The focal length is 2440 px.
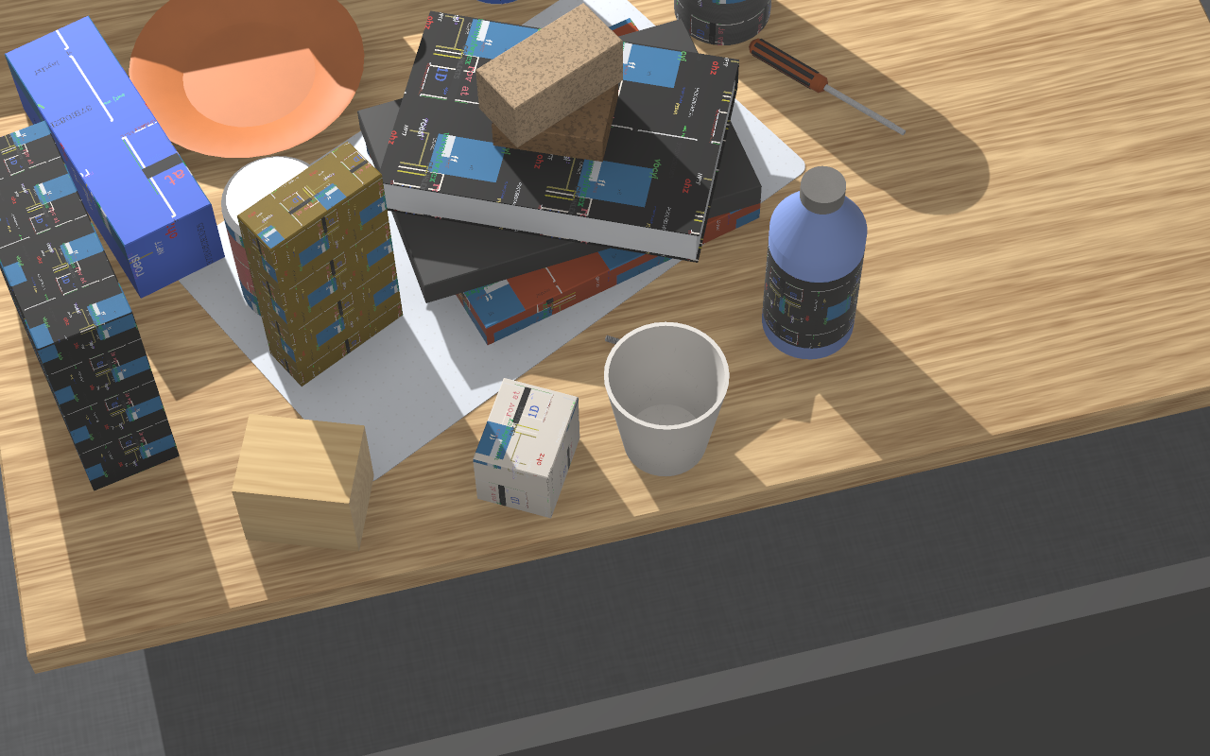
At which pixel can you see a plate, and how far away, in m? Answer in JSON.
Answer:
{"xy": [247, 72], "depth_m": 1.863}

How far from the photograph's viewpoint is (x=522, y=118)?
1.672 meters

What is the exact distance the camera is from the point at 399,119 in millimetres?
1742

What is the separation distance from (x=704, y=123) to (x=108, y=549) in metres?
0.513

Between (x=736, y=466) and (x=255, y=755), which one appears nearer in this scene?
(x=736, y=466)

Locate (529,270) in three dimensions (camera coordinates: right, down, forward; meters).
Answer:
(-0.054, -0.077, 1.739)

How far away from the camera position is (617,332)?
5.723 feet

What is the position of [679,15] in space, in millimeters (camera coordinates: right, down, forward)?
(57, -279, 1873)

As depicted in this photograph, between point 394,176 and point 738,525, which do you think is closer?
point 394,176

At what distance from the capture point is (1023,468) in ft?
8.108

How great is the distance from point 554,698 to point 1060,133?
813 mm

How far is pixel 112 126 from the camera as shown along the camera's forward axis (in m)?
1.757

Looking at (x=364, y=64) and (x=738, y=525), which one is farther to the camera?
(x=738, y=525)

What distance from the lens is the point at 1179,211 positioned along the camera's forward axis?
70.62 inches

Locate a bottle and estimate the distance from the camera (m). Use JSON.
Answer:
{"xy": [814, 267], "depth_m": 1.631}

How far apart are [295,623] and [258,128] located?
0.704 meters

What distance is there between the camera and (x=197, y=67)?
1.866 metres

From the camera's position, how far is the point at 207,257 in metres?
1.767

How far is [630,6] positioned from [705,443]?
0.410 m
